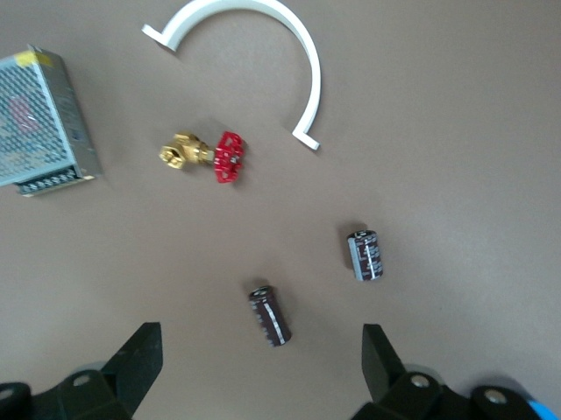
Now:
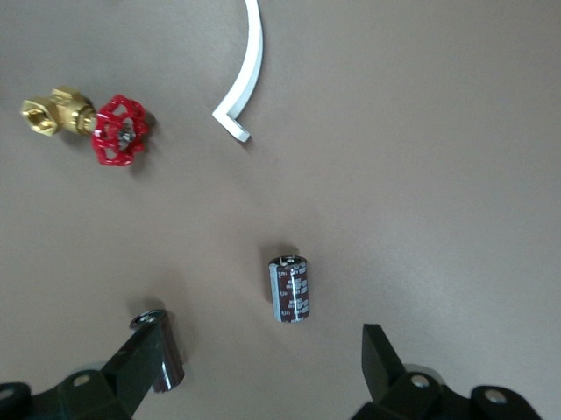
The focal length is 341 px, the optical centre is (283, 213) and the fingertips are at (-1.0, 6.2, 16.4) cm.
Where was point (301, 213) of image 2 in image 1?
[366, 196]
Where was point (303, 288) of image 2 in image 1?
[376, 253]
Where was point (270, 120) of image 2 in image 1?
[332, 130]
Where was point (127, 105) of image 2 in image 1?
[232, 137]
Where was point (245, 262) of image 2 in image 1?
[327, 241]
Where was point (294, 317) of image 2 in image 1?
[372, 276]
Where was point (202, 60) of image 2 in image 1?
[275, 94]
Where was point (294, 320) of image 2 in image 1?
[372, 278]
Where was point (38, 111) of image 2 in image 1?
[168, 152]
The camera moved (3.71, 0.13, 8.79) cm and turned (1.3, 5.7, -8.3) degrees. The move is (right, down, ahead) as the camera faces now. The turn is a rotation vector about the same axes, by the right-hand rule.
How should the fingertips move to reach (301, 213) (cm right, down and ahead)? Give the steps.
Same point in image 1: (366, 196)
Lens distortion: small
With the camera's turn undone = (366, 196) rotated by (-1.3, -5.7, 8.3) degrees = (332, 213)
Parallax in x = 332 - 301 = 31 px
Pixels from centre = 332 - 283 = 49 px
Depth = (focal length × move right - pixels from centre × move ahead) / parallax = (341 × 3.71 - 49 × 8.79) / 31 = (1265.11 - 430.71) / 31 = 834.4 / 31 = 26.9 cm
Right of the camera = (x - centre x) × depth / focal length = (301 - 283) × 26.9 / 341 = 1.4 cm
Down from the camera = (y - centre y) × depth / focal length = (213 - 213) × 26.9 / 341 = 0.0 cm
Offset = (right, down, depth) - fingertips = (1.4, 0.0, 26.9) - (-1.0, 6.2, 16.4) = (2.4, -6.2, 10.5) cm
Between the fingers? no
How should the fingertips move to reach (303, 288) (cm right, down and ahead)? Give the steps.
Same point in image 1: (376, 253)
Lens distortion: small
With the camera's turn undone = (376, 253) rotated by (-1.3, -5.7, 8.3) degrees = (334, 270)
Parallax in x = 334 - 303 = 31 px
Pixels from centre = 334 - 283 = 51 px
Depth = (focal length × move right - pixels from centre × move ahead) / parallax = (341 × 3.71 - 51 × 8.79) / 31 = (1265.11 - 448.29) / 31 = 816.82 / 31 = 26.3 cm
Right of the camera = (x - centre x) × depth / focal length = (303 - 283) × 26.3 / 341 = 1.5 cm
Down from the camera = (y - centre y) × depth / focal length = (288 - 213) × 26.3 / 341 = 5.8 cm
Offset = (right, down, depth) - fingertips = (1.5, 5.8, 26.3) - (-1.0, 6.2, 16.4) = (2.5, -0.4, 9.9) cm
Between the fingers? no
